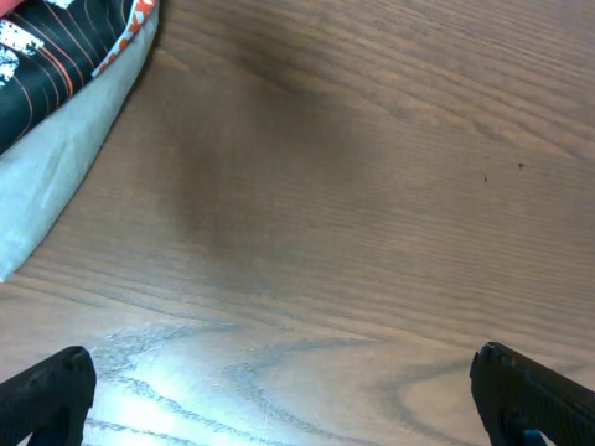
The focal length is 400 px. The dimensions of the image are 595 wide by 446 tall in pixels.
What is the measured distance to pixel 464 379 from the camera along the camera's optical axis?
326 mm

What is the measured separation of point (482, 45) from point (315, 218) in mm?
223

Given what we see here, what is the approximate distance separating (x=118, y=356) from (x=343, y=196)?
0.201 metres

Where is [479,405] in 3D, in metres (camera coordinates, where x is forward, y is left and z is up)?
(0.095, -0.043, -0.043)

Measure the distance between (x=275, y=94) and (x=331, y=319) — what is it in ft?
0.587

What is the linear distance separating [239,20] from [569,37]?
0.311 metres

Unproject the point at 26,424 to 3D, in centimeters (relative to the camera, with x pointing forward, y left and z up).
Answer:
(7.0, 4.9, -3.6)

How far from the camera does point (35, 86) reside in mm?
220

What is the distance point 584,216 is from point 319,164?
0.820 ft

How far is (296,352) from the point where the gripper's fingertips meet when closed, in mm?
213

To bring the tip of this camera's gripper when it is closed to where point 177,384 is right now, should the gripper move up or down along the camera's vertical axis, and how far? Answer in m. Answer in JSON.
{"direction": "down", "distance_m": 0.079}

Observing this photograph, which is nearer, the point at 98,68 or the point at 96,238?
the point at 98,68

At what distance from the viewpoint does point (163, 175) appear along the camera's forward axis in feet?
0.950

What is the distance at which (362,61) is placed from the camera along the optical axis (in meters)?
0.335

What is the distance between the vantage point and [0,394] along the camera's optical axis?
0.217 ft

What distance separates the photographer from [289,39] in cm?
32.2

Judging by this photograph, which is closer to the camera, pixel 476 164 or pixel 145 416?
pixel 145 416

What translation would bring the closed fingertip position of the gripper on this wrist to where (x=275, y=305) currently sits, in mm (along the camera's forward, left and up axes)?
(203, 12, -27)

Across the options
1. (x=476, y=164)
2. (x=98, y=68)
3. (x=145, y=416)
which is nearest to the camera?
(x=98, y=68)

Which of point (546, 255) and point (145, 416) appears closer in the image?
point (145, 416)

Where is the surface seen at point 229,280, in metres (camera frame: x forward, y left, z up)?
(0.293, 0.049, -0.042)

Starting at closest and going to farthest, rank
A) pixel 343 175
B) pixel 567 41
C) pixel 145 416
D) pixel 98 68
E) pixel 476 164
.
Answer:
pixel 98 68 → pixel 145 416 → pixel 343 175 → pixel 476 164 → pixel 567 41

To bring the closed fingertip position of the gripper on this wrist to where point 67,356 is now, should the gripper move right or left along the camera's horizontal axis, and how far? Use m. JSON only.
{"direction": "left", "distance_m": 0.045}

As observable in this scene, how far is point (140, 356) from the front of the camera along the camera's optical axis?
0.899ft

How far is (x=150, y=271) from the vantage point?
11.06 inches

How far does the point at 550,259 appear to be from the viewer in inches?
13.98

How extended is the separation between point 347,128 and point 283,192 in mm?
76
